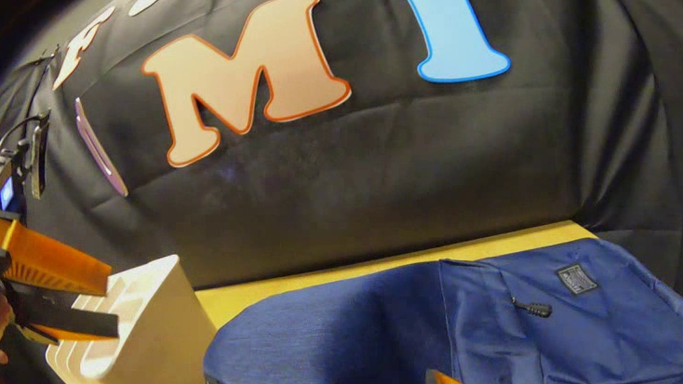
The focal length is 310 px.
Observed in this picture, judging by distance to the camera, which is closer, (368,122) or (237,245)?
(368,122)

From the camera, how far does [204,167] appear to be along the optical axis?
59.0 cm

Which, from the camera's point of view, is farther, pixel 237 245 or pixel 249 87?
pixel 237 245

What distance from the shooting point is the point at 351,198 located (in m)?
0.577

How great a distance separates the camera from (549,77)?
1.535 ft

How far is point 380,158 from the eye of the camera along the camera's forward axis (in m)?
0.551

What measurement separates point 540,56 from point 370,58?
1.129 feet

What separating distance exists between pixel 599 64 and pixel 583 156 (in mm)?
277

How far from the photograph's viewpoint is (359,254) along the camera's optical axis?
0.613 m

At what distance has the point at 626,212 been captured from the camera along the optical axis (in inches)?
18.62

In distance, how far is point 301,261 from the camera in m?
0.639

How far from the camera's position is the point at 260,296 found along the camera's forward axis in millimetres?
605

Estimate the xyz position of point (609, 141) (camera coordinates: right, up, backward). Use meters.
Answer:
(0.564, 0.171, -0.457)

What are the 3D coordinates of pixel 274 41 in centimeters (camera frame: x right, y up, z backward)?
(-14.1, 33.1, -49.5)

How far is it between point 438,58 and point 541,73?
21.4cm
